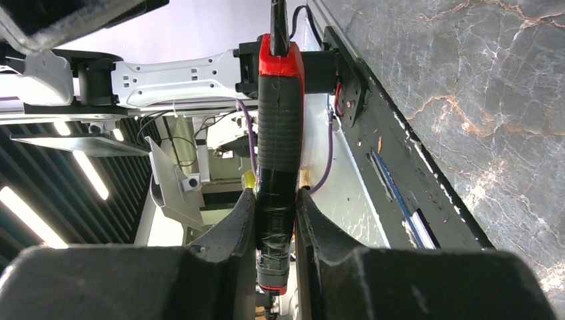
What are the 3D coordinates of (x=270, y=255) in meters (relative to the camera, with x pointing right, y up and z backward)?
(-0.004, -0.040, -0.121)

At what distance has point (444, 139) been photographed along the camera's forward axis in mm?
216

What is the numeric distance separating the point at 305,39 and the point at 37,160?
10.544 ft

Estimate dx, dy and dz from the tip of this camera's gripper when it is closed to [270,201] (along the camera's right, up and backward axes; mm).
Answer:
(-3, 0, 33)

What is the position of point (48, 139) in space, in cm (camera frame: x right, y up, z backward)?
(-55.6, 5.1, -68.1)

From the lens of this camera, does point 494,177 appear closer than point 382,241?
Yes

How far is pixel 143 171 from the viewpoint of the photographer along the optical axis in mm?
4398

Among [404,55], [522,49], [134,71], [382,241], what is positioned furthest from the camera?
[134,71]

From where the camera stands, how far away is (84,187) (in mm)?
3414

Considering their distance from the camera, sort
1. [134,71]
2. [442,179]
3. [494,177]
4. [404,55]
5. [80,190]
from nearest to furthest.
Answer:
[494,177], [442,179], [404,55], [134,71], [80,190]

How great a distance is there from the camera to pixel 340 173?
48.2 cm

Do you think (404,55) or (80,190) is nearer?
(404,55)

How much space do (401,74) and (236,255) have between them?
262 millimetres

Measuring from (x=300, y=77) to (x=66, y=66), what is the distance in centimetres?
41.8

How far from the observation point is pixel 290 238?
0.402 ft

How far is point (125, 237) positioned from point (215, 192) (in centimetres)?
152.5

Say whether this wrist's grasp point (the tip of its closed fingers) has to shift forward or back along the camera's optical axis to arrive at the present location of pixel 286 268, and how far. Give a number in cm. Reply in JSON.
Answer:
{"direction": "back", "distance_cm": 2.6}

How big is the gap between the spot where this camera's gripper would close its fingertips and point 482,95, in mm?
143

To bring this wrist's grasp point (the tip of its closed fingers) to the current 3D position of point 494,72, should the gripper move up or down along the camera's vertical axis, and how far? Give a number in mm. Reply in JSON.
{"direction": "up", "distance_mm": 69}

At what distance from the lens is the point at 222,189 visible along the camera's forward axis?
502.1cm

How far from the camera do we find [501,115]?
0.541ft

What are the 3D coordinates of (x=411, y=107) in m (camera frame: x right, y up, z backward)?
(0.118, 0.048, -0.259)

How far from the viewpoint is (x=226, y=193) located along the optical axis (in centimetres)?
505.5

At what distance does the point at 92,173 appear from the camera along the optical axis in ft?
11.51

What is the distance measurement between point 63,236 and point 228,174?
2418 millimetres

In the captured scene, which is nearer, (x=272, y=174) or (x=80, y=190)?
(x=272, y=174)

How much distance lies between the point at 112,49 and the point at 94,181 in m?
3.50
